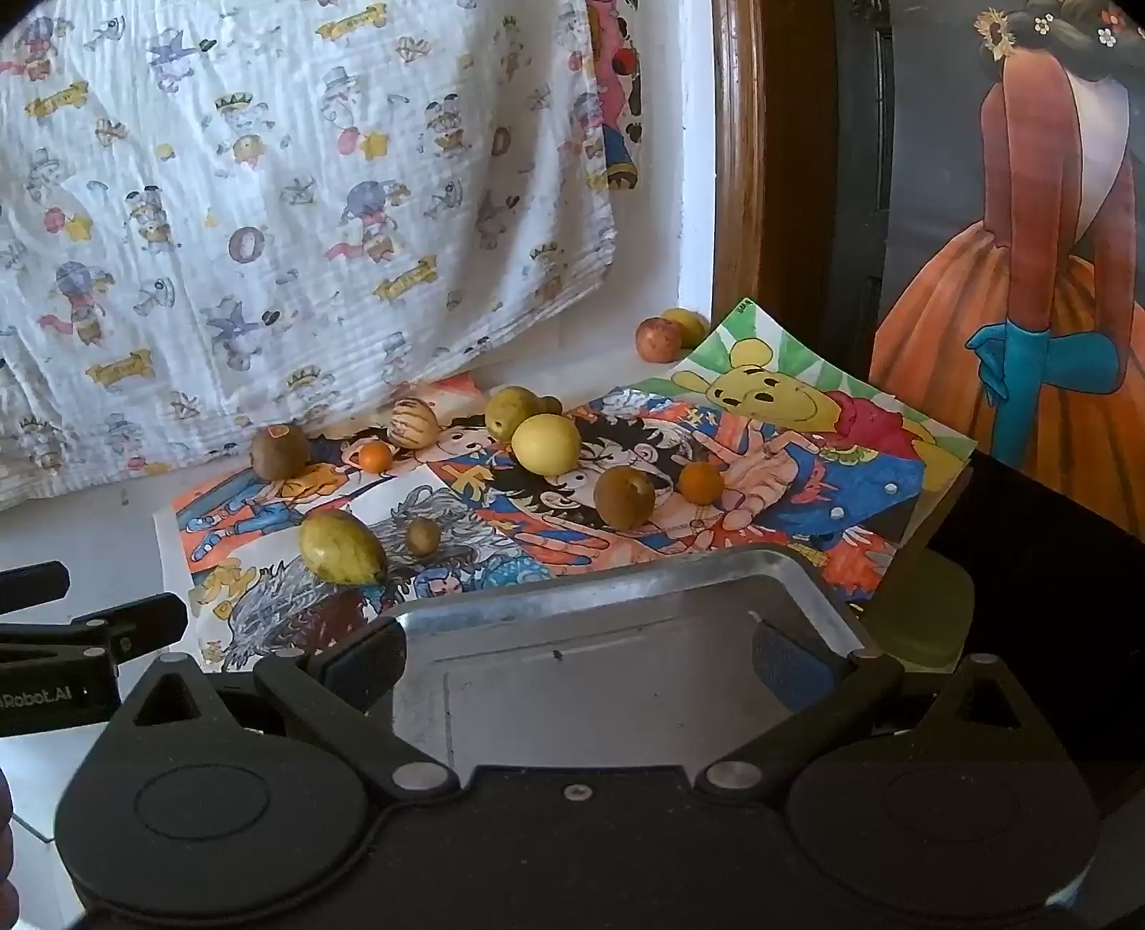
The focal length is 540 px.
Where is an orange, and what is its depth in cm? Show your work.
Pixel: (701, 482)
Opposite edges: (684, 467), (716, 499)
Apparent size = √((716 − 684)² + (499 − 467)²) = 45 px
True size ≈ 3.8 cm
Depth = focal length × true size ÷ apparent size = 540 × 3.8 ÷ 45 = 45.6 cm
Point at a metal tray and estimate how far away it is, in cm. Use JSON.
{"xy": [650, 663], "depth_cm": 31.0}
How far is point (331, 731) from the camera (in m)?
0.063
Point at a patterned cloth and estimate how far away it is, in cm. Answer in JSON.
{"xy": [264, 211], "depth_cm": 37.3}
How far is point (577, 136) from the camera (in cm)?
53.2
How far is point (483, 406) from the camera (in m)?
0.611
